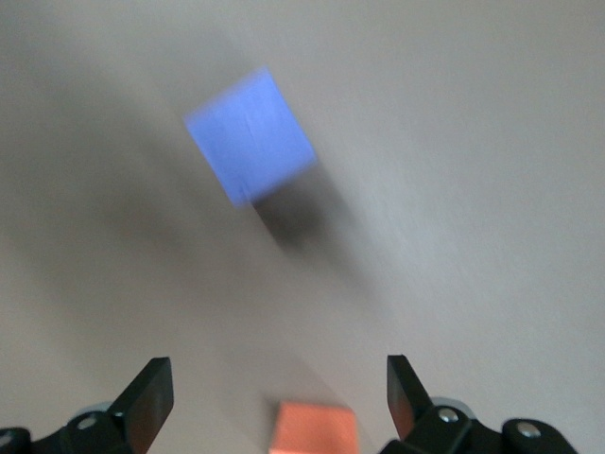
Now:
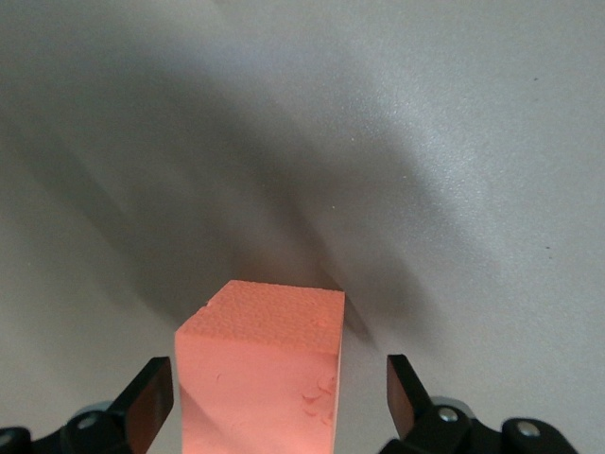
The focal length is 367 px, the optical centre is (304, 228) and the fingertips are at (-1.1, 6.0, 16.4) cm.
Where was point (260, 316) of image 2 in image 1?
[311, 435]
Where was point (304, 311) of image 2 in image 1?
[333, 428]
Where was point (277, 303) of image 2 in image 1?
[316, 423]
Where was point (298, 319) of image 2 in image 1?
[330, 434]
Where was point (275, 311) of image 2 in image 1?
[317, 430]
